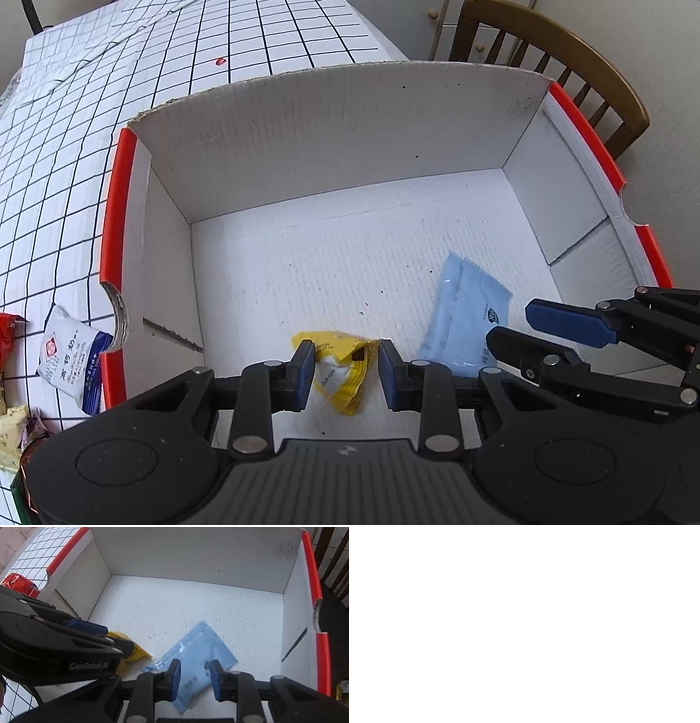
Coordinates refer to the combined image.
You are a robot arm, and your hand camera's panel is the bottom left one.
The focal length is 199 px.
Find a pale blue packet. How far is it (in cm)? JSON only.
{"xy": [197, 648], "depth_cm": 20.8}
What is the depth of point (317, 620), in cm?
12.6
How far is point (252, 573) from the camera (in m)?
0.240
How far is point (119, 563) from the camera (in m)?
0.277
